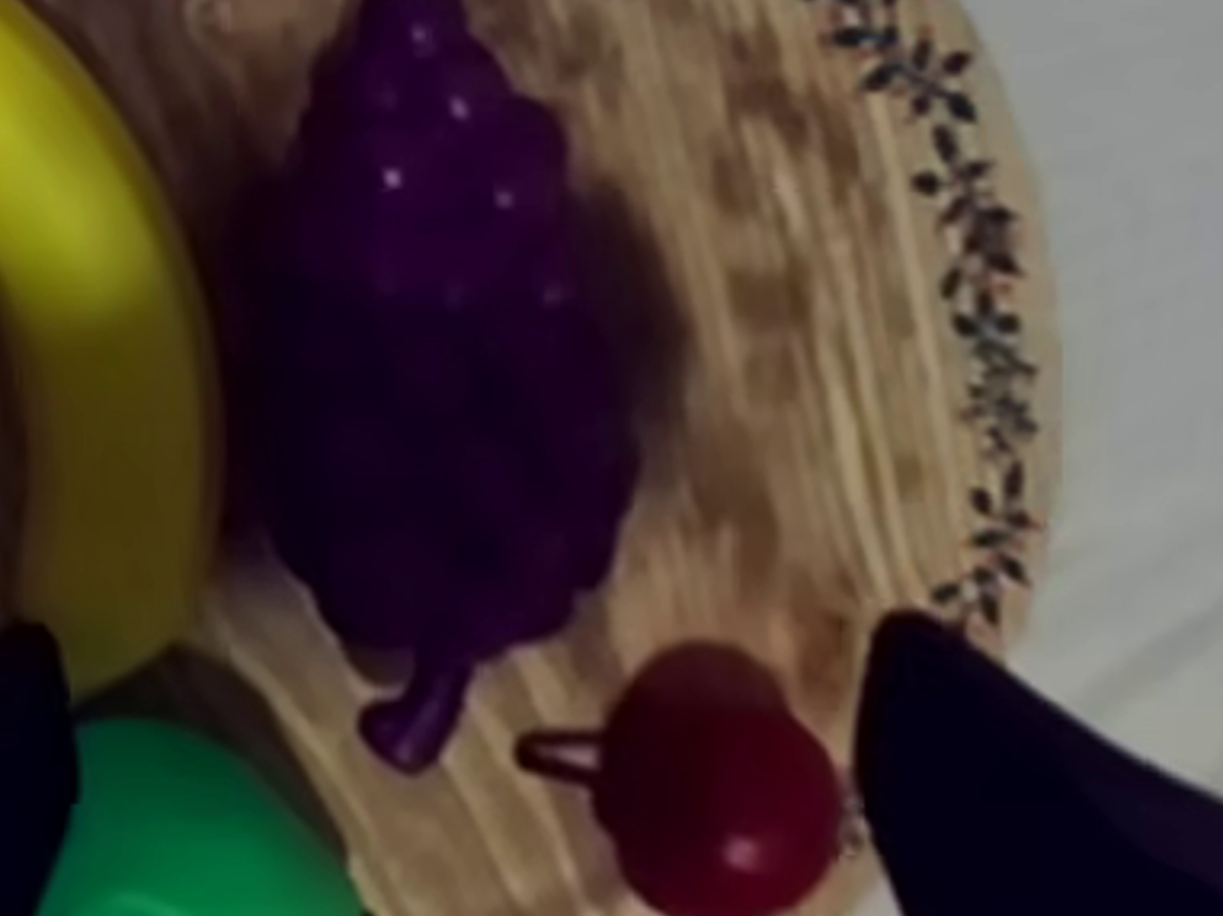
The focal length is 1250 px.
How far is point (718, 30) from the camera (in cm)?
23.7
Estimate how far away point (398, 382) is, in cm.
18.5
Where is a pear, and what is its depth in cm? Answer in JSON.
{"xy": [190, 882], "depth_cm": 17.2}
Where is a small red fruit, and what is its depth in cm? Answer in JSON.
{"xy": [718, 783], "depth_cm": 22.1}
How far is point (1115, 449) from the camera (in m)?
0.293
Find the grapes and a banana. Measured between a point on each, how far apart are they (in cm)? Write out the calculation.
Grapes: at (446, 337), depth ~ 18.6 cm
Banana: at (59, 261), depth ~ 17.1 cm
Gap in the image plane ~ 5.7 cm
Depth gap = 18.6 - 17.1 = 1.5 cm
Straight-line distance = sqrt(gap in the image plane**2 + depth gap**2) = sqrt(5.7**2 + 1.5**2) = 5.9 cm
